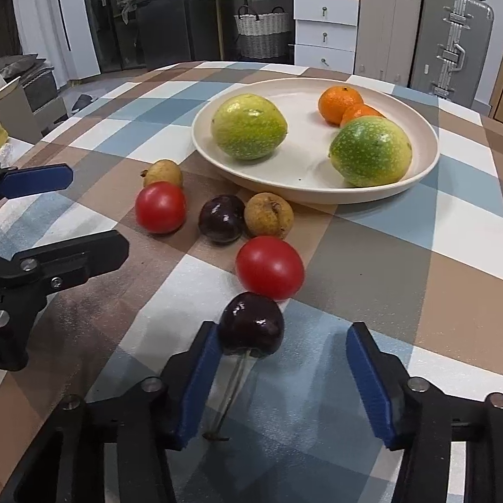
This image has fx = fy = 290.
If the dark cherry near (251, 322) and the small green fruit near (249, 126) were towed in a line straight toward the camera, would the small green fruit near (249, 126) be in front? No.
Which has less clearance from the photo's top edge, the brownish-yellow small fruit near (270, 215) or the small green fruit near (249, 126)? The small green fruit.
